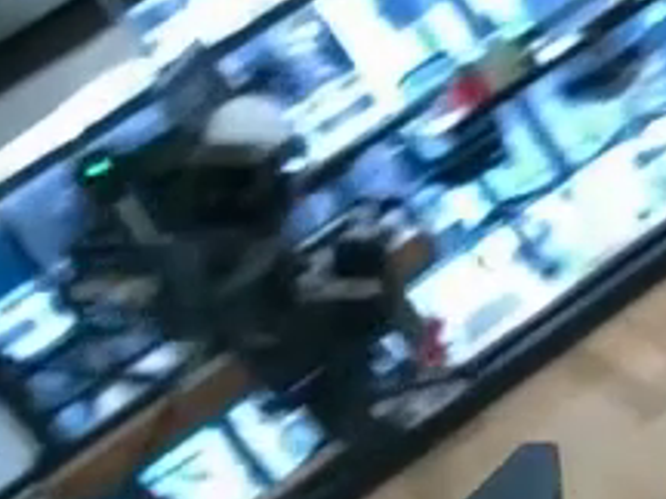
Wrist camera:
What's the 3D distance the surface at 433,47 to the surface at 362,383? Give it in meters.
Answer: 3.0 m.
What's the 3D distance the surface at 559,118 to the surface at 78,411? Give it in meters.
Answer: 2.2 m.
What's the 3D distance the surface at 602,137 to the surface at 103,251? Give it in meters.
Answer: 3.1 m.
